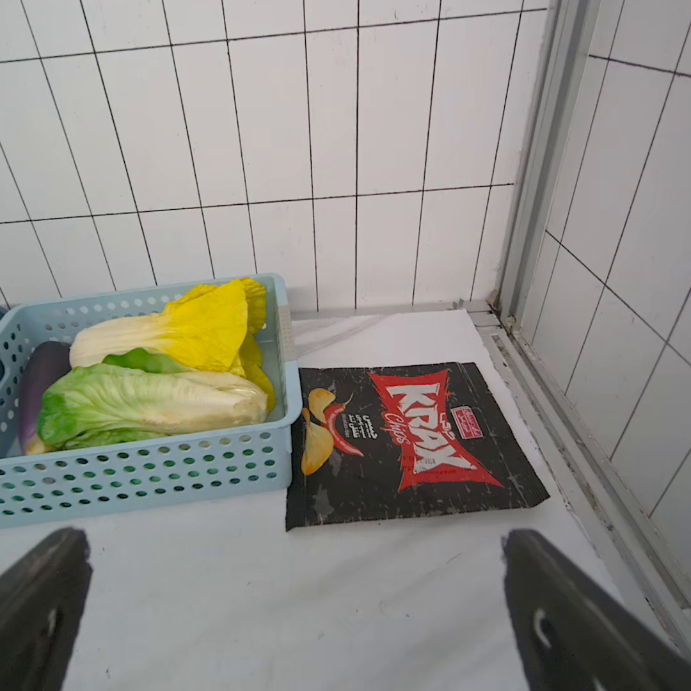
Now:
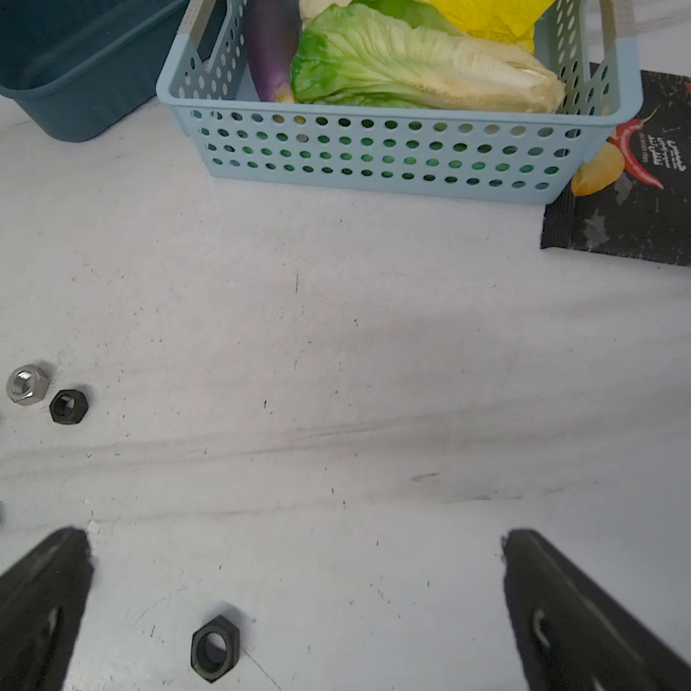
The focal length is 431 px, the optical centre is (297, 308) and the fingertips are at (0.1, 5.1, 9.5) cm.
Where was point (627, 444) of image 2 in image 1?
out of view
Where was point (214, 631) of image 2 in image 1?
out of view
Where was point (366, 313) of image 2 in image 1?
[122, 657]
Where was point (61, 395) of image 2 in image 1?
out of view
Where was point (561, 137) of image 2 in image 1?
[259, 439]
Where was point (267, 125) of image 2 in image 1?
[10, 476]
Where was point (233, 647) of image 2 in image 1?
out of view
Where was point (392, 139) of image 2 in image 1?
[130, 466]
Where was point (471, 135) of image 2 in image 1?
[191, 450]
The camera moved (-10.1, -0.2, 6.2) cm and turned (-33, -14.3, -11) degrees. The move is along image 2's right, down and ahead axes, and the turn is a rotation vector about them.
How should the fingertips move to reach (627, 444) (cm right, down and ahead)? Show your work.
Match in image 1: out of view, so can't triangulate
Estimated depth ≈ 24.6 cm
Right of the camera ≈ 18.9 cm
Down from the camera ≈ 7.3 cm
Offset = (right, down, depth) − fingertips = (18.9, 7.3, 24.6) − (0.1, 5.1, 9.5) = (18.8, 2.2, 15.1) cm
Between the fingers? no
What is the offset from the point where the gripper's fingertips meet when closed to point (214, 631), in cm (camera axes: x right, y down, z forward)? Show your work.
Match in image 1: out of view, so can't triangulate
Estimated depth ≈ 22.7 cm
Right of the camera ≈ -4.3 cm
Down from the camera ≈ 15.9 cm
Offset = (right, down, depth) − fingertips = (-4.3, 15.9, 22.7) − (0.1, 5.1, 9.5) = (-4.4, 10.8, 13.2) cm
Between the fingers? no
